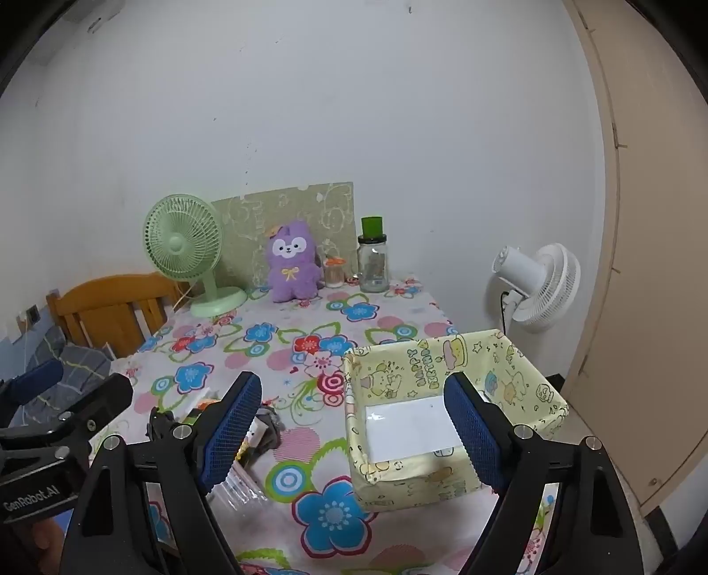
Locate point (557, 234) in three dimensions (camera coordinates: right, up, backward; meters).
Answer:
(0.763, 0.256, -0.777)

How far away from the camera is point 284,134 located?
24.73 inches

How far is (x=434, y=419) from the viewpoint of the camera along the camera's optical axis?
0.968 feet

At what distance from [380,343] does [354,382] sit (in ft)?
0.714

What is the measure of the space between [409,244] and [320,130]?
41.9 cm

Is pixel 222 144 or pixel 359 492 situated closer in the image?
pixel 359 492

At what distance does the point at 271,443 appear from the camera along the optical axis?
0.280 meters

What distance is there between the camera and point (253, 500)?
0.706 feet

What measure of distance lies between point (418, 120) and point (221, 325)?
0.754m

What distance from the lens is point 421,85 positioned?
0.579 metres

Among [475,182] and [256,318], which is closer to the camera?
[256,318]

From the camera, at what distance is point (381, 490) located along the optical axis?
0.166 m

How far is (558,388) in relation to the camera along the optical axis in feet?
3.611

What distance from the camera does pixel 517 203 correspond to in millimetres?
733

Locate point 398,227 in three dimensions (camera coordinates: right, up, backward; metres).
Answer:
(0.136, 0.219, -0.756)

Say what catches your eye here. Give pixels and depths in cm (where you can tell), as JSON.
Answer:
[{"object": "white floor fan", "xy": [540, 283], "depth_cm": 63.6}, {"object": "small jar", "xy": [334, 272], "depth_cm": 71.9}, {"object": "yellow cartoon box", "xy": [439, 409]}]

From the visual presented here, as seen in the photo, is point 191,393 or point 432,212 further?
point 432,212

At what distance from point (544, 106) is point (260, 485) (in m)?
1.220
